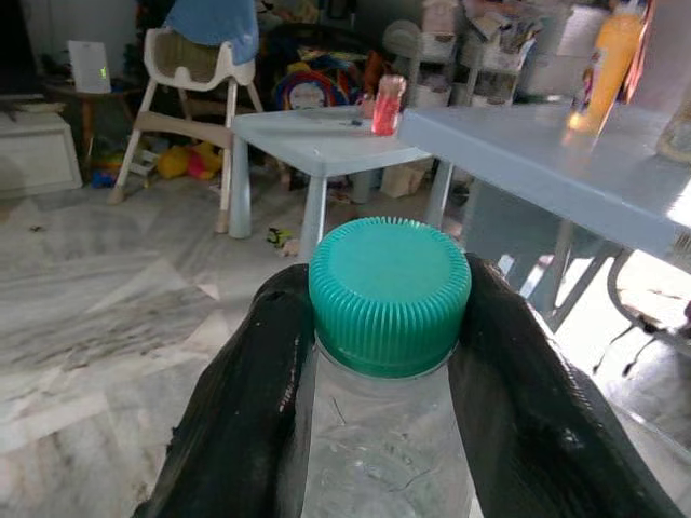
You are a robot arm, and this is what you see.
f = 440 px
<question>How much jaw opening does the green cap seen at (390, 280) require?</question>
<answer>2.8 centimeters</answer>
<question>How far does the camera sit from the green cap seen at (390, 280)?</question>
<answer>7.9 centimeters</answer>
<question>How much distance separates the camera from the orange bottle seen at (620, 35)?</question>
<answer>60.0 centimeters</answer>
